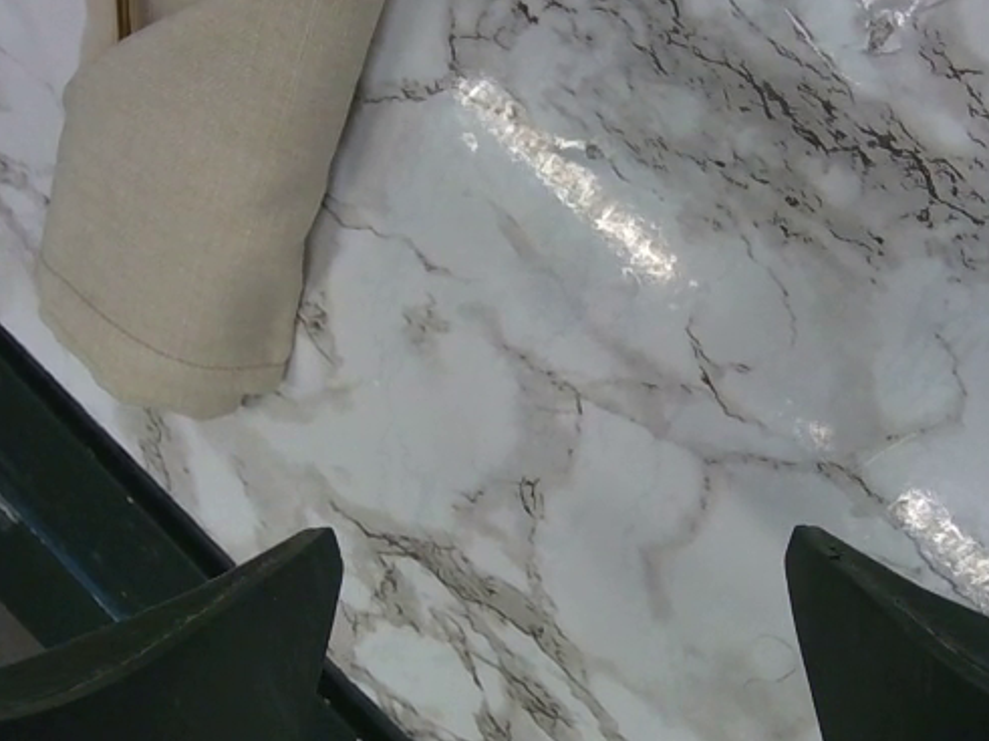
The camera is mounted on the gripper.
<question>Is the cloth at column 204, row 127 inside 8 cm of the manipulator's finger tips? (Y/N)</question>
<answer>N.</answer>
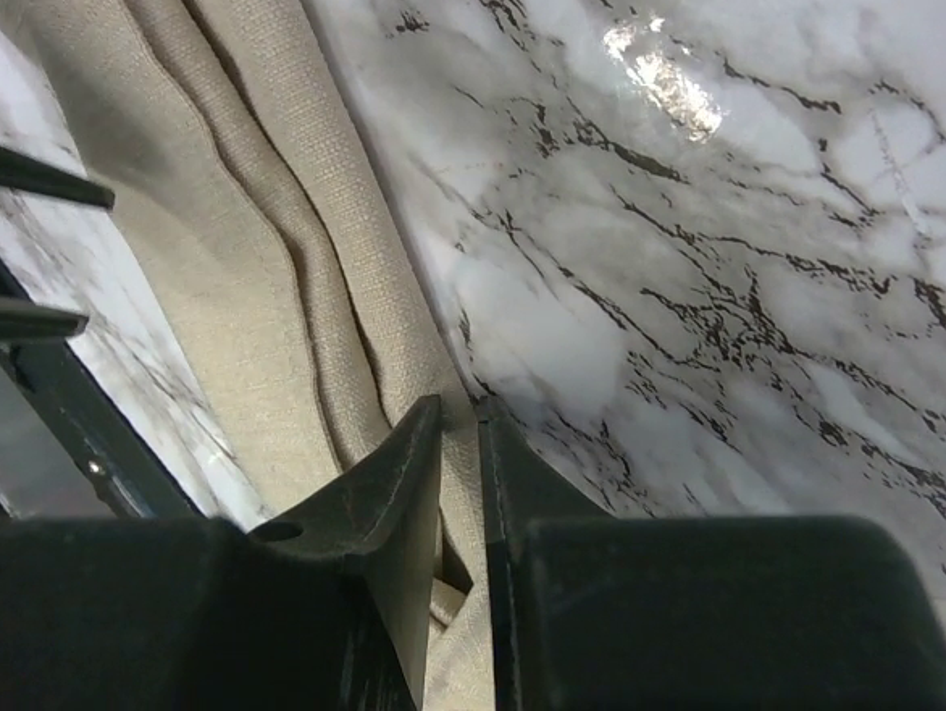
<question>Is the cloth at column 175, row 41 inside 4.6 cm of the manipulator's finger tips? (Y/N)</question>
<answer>N.</answer>
